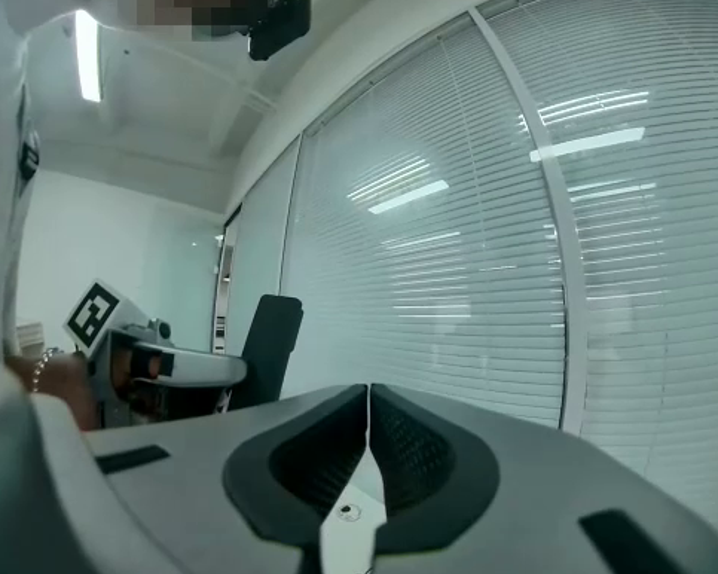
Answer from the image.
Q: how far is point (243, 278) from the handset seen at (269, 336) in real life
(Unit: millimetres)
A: Approximately 1559 millimetres.
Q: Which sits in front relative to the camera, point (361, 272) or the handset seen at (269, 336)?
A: The handset seen at (269, 336).
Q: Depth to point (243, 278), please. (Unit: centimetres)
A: Approximately 155.6 centimetres.
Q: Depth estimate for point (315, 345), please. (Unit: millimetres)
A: Approximately 830 millimetres.
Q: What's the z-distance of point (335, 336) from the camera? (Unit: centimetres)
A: Approximately 75.9 centimetres.
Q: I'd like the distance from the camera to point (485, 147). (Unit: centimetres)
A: Approximately 44.7 centimetres.
